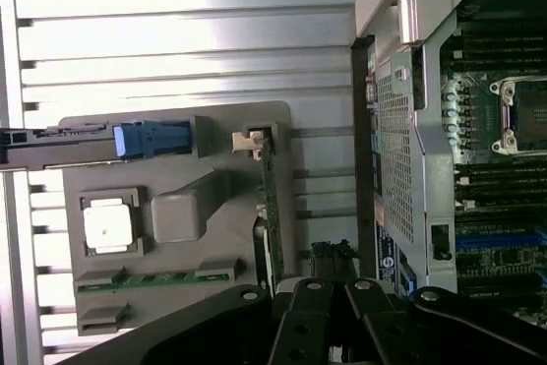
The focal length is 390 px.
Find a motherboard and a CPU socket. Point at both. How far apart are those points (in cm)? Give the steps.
Motherboard: at (536, 90), depth ≈ 36.2 cm
CPU socket: at (543, 107), depth ≈ 36.3 cm
Gap in the image plane ≈ 1.8 cm
Depth gap = 36.3 - 36.2 = 0.1 cm
Straight-line distance = sqrt(gap in the image plane^2 + depth gap^2) = sqrt(1.8^2 + 0.1^2) = 1.8 cm
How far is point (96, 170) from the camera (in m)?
0.363
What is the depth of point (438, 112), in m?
0.226
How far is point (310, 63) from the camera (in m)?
0.377
